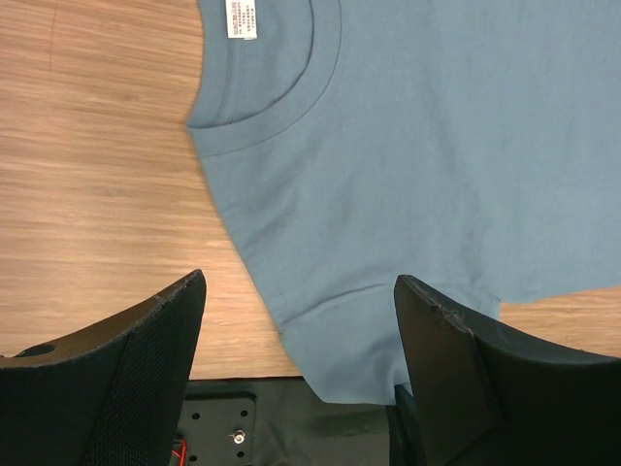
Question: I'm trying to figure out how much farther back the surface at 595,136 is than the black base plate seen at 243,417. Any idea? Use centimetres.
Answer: 5.1

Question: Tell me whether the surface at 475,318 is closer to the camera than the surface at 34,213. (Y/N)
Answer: Y.

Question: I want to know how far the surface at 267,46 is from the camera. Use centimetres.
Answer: 28.6

